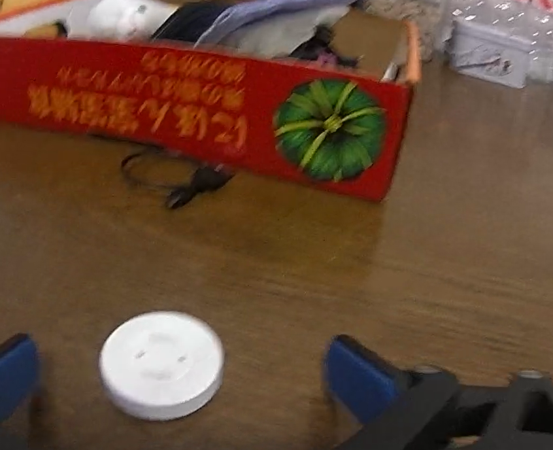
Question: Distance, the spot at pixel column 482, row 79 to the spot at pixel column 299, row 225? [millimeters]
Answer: 443 millimetres.

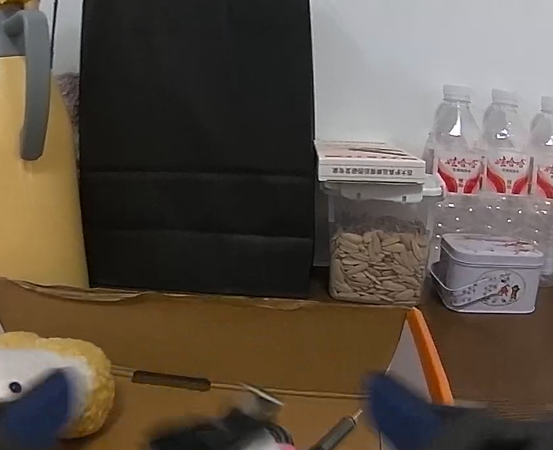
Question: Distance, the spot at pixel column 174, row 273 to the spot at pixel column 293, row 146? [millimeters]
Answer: 183 millimetres.

